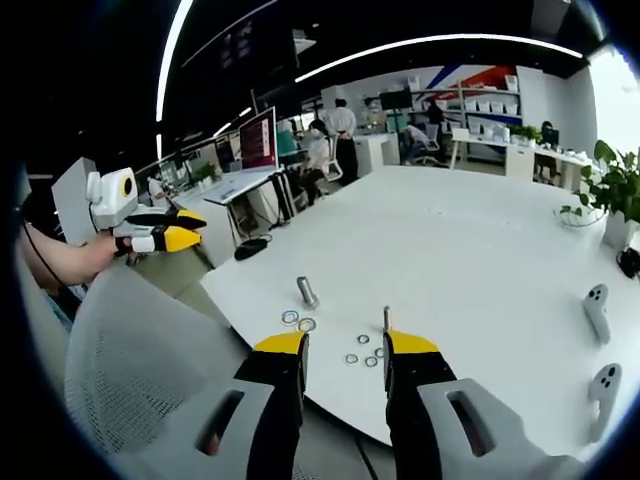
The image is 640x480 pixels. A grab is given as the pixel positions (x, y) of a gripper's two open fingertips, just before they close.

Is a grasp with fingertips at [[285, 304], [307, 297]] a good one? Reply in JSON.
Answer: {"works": false, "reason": "slips"}

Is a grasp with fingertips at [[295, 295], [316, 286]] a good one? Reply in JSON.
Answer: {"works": true}

